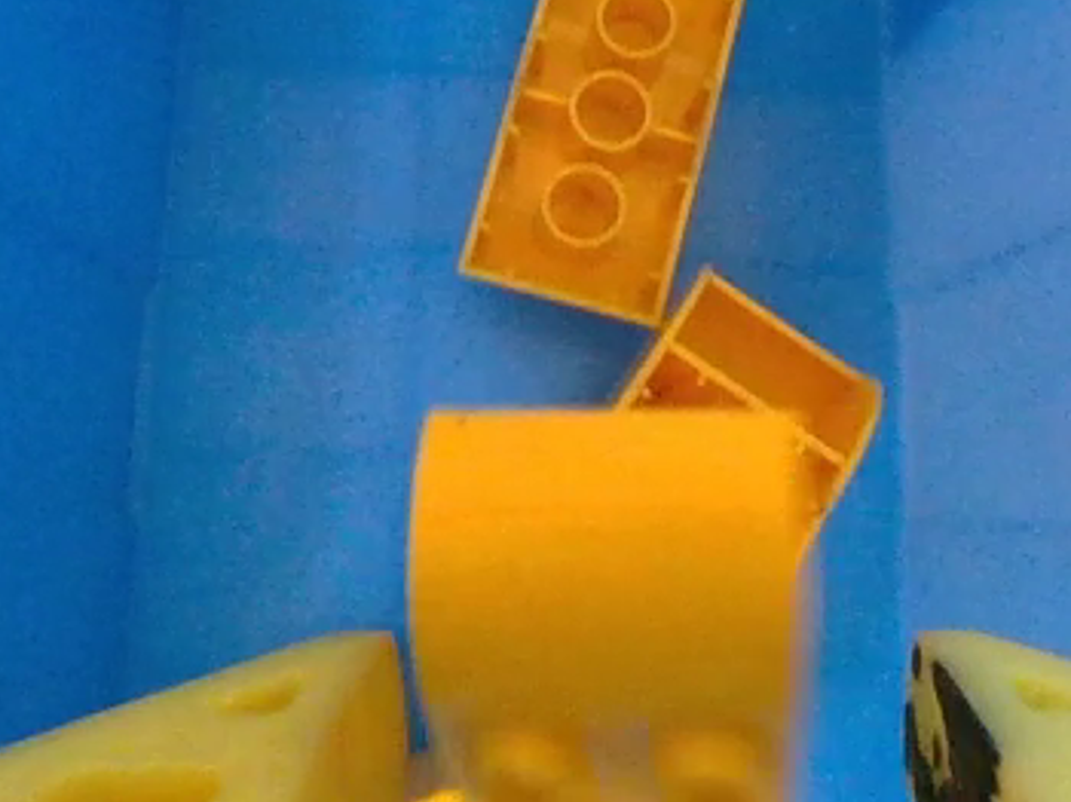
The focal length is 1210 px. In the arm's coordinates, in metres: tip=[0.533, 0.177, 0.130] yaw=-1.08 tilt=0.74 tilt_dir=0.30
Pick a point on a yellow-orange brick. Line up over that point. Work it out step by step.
Yellow-orange brick: at (604, 610)
Going straight down, the gripper lands at: (654, 696)
Gap right in the picture ≈ -0.005 m
Gap up in the picture ≈ 0.006 m
Picture right, in the arm's axes = (cos(yaw), sin(yaw)) = (cos(-1.08), sin(-1.08)) = (0.471, -0.882)
Picture up, in the arm's axes = (-sin(yaw), cos(yaw)) = (0.882, 0.471)
Move = gap right * picture right + gap up * picture up = -0.005 * (0.471, -0.882) + 0.006 * (0.882, 0.471) = (0.003, 0.007) m
Goal = tip + move = (0.533, 0.177) + (0.003, 0.007) = (0.536, 0.184) m
Length of the move = sqrt(0.003^2 + 0.007^2) = 0.008 m
Lined up to begin with (within 0.02 m)? 0.008 < 0.02, so yes
